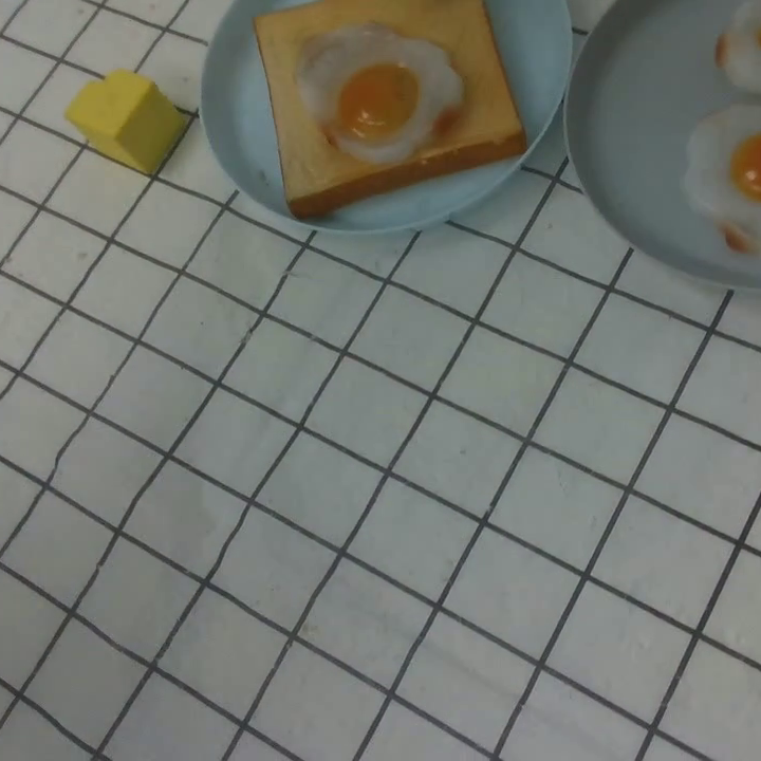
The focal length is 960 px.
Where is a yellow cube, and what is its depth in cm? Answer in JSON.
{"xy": [126, 117], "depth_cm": 46.6}
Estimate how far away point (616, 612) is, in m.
0.382
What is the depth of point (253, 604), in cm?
41.1
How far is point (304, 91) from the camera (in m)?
0.468
